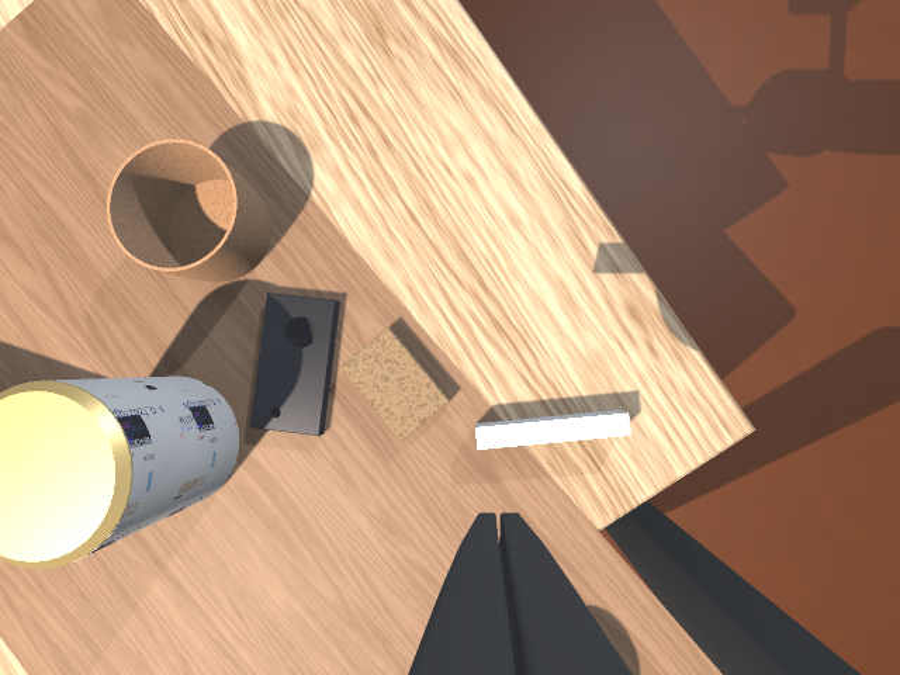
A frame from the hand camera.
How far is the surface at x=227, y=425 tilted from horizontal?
around 90°
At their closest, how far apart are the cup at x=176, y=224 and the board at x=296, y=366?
around 18 mm
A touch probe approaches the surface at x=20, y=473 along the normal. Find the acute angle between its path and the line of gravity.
around 0°
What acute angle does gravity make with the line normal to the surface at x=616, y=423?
around 0°
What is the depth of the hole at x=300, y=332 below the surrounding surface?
around 9 mm
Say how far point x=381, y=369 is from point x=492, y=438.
around 71 mm
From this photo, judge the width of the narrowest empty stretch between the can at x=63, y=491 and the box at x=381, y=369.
around 68 mm
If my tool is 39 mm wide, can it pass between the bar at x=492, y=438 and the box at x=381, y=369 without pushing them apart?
no
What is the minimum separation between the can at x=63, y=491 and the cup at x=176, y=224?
around 54 mm
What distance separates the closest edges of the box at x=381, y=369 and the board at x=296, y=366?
around 8 mm
